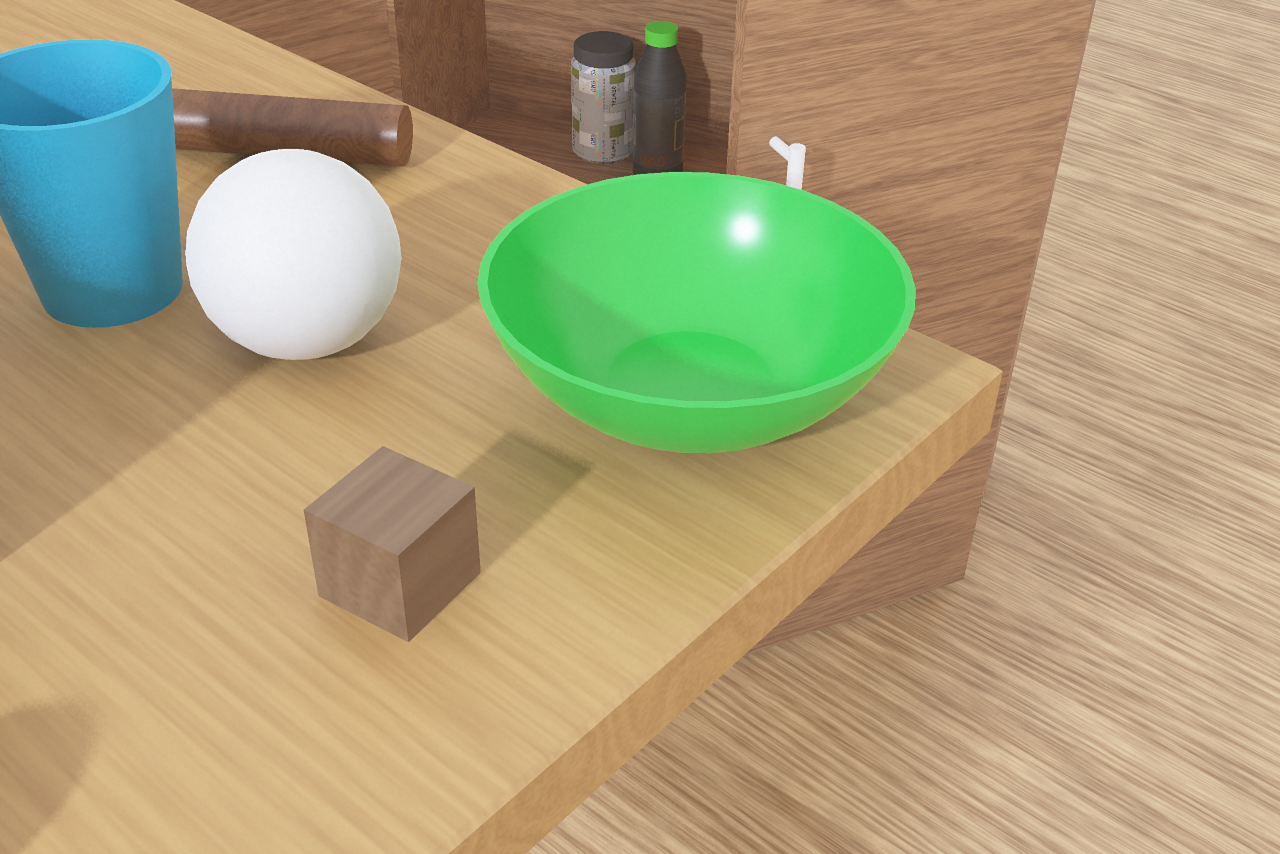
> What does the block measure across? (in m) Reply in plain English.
About 0.049 m.
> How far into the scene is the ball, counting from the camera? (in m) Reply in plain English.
It's roughly 0.428 m from the lens.
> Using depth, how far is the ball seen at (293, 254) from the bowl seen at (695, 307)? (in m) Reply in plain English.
They're about 0.140 m apart.
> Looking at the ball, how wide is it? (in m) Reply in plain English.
That'd be about 0.066 m.
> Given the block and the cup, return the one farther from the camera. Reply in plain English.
That's the cup.
